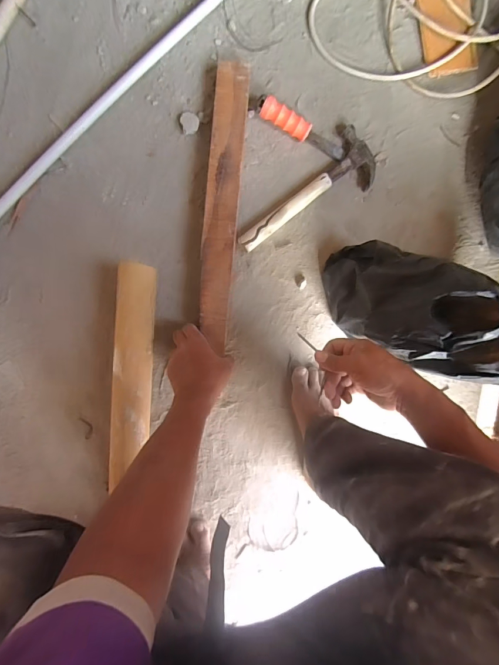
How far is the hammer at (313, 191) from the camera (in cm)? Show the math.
Edge pixels: (357, 135), (246, 252)
Physical span across the line of sight ≈ 28.5 cm
Span in pixels = √((357 - 246)² + (252 - 135)²) = 161 px
Focal length ≈ 350 px
Depth = focal length · physical span / span in pixels = 350 · 28.5 / 161 = 62.0 cm
